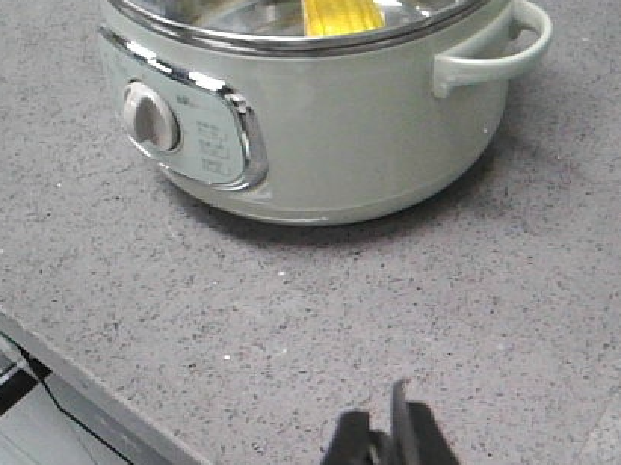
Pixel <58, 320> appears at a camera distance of 43 centimetres.
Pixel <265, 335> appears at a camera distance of 41 centimetres.
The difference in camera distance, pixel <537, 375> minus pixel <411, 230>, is -8 centimetres.
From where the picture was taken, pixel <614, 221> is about 45 centimetres away.
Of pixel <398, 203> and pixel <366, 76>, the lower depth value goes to pixel <366, 76>.
